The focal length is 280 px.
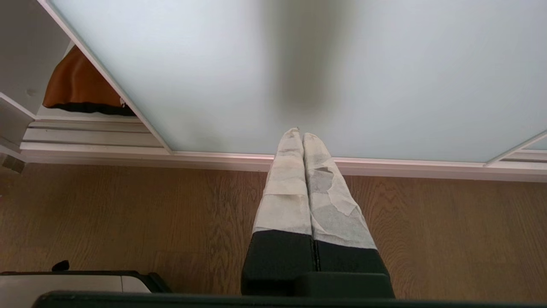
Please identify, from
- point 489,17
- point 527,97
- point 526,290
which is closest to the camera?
point 489,17

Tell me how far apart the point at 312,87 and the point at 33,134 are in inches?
29.70

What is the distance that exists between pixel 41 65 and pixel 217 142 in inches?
21.73

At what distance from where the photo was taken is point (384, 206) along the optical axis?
72.7cm

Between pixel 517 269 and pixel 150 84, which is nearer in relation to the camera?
pixel 150 84

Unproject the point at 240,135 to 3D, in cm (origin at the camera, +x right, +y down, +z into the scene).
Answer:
(-7.5, -4.2, 60.3)

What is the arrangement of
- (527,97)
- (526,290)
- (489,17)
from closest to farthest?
(489,17), (527,97), (526,290)

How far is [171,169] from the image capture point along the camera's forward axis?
0.762 m

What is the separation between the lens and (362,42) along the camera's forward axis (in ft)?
1.158

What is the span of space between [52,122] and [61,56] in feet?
0.707

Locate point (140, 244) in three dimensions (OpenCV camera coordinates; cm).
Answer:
(-33.4, 22.5, 68.0)

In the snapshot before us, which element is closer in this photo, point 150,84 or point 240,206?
point 150,84

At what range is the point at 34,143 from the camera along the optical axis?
2.332ft

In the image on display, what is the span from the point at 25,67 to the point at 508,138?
3.780 feet

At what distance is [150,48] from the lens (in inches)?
14.96

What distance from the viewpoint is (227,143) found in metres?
0.647

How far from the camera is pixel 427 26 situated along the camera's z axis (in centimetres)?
32.7

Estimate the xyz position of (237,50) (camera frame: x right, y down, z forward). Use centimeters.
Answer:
(-5.1, -14.2, 37.6)

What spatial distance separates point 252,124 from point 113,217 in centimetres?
45.6

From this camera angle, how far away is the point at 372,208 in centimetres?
72.4

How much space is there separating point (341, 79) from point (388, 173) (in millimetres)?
416

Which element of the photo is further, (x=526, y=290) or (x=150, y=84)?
(x=526, y=290)

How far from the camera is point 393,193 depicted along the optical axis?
0.742 metres
